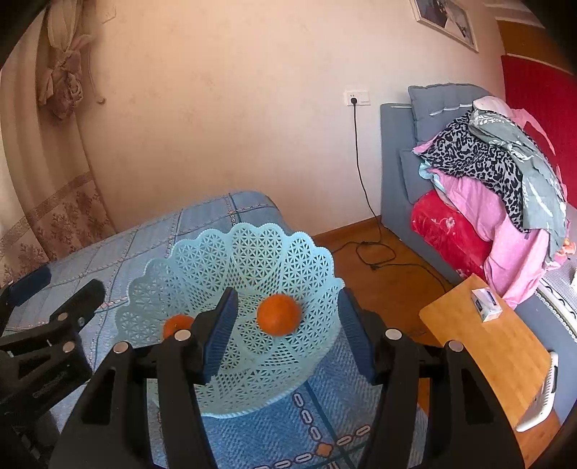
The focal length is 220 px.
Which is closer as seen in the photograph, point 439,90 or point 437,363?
point 437,363

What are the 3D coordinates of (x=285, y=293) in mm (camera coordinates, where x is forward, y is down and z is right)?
(228, 59, -1)

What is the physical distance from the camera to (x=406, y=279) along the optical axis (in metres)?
1.113

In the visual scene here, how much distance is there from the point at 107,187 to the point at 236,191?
751mm

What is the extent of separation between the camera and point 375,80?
3.354ft

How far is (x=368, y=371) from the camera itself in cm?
6.5

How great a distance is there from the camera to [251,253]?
26.2 centimetres

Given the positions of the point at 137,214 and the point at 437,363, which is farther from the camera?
the point at 137,214

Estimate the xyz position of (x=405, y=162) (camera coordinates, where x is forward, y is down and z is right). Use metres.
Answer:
(1.109, -0.437, 0.697)

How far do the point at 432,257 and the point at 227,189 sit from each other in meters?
1.235

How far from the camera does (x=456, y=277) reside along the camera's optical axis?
0.939m

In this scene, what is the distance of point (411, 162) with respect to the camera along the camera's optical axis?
3.550 feet

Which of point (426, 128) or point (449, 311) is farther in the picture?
point (426, 128)

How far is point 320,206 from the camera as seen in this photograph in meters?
1.352

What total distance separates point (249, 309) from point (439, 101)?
58.81 inches

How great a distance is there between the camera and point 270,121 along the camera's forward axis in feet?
3.340

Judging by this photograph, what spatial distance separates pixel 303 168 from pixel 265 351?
3.724 feet
